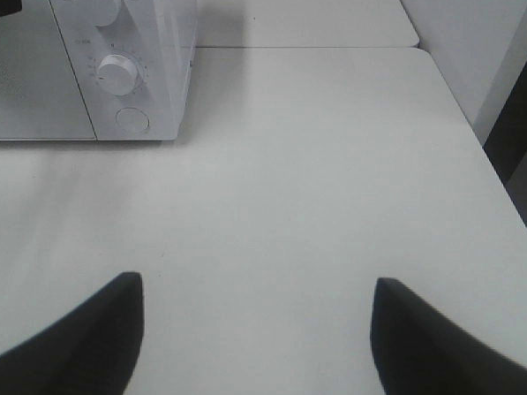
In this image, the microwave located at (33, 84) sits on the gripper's left.
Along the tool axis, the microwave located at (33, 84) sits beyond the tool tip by 372mm.
